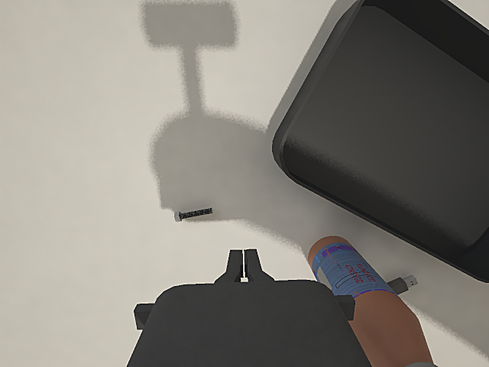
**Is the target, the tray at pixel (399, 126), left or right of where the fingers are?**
Right, judging by the image.

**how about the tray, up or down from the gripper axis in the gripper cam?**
The gripper should go up.

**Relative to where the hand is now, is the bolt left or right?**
Left, no doubt.

